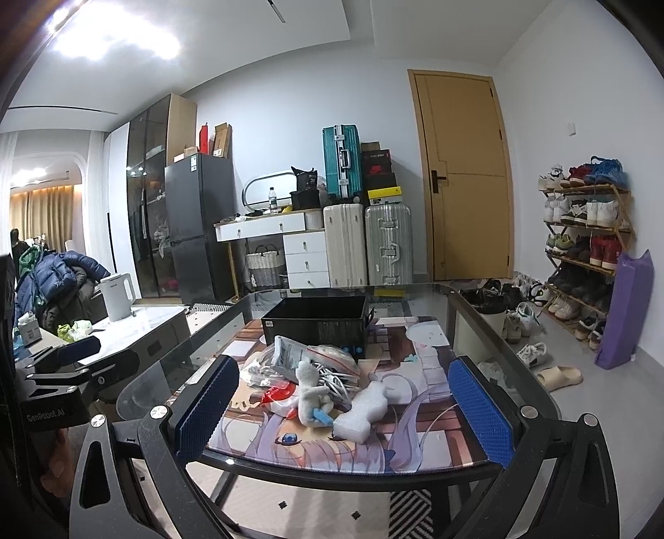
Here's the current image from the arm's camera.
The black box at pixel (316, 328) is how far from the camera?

40.0 centimetres.

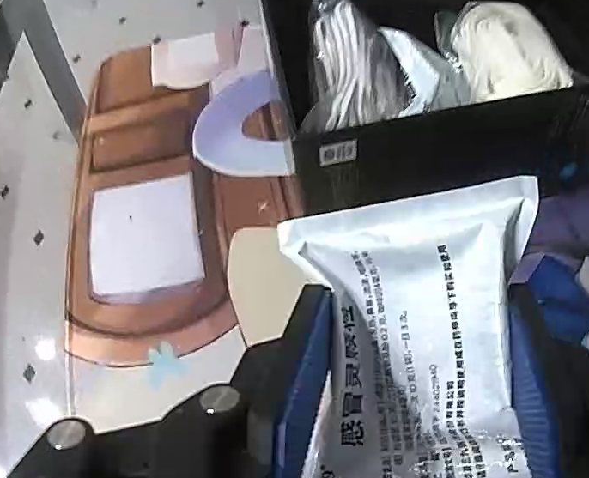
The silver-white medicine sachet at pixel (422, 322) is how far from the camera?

11.3 centimetres.

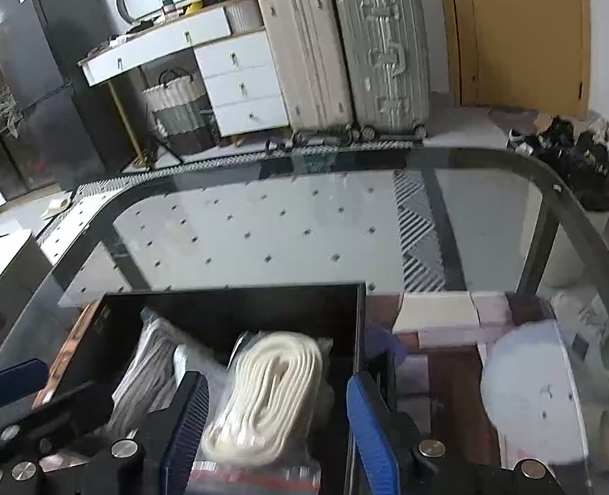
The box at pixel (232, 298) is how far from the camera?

20.2 centimetres.

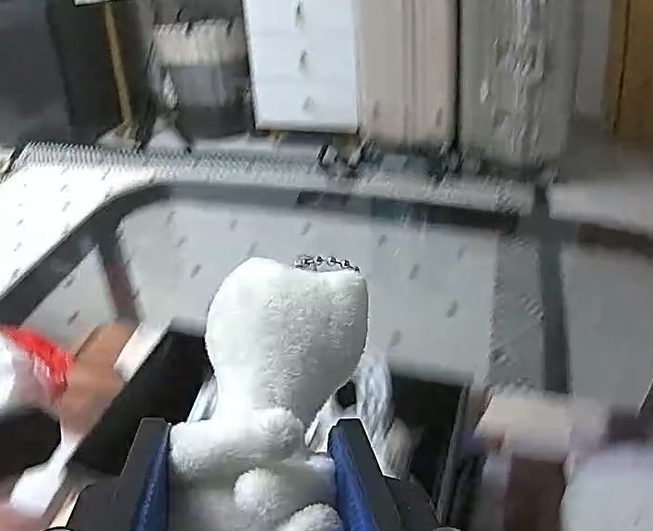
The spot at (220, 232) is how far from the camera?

62.5 centimetres.

